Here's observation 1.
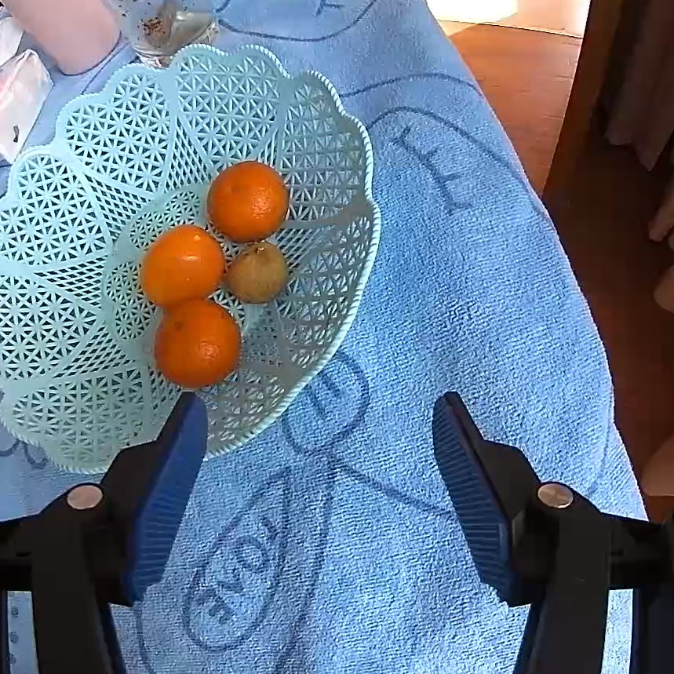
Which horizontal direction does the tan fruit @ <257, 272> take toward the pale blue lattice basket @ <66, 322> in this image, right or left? left
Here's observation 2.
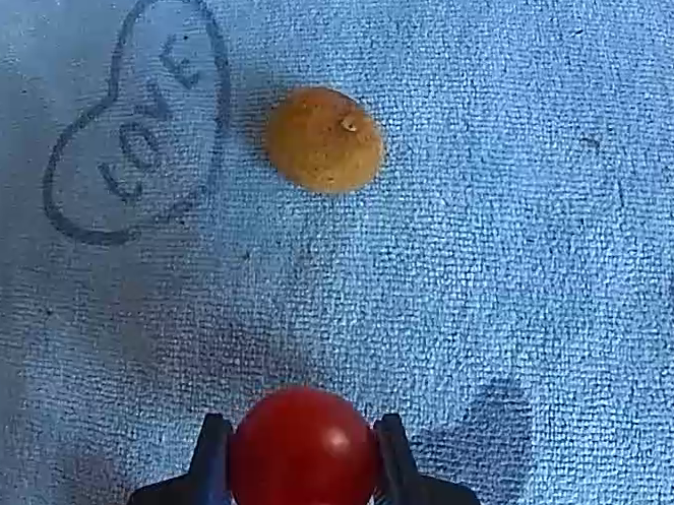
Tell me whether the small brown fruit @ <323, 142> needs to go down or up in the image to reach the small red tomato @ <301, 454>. down
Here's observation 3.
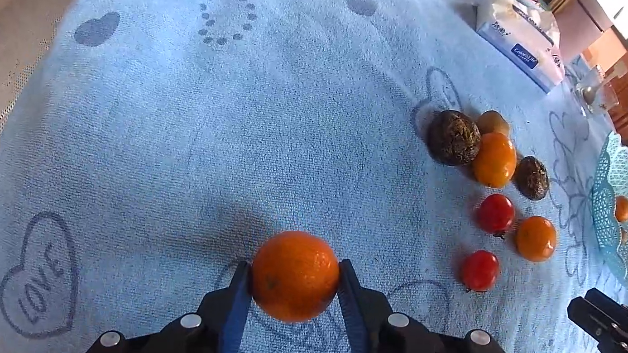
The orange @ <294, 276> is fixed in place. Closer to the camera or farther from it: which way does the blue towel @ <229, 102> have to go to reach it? closer
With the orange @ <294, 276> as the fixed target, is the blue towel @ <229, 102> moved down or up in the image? down
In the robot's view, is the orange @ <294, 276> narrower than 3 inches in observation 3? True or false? true
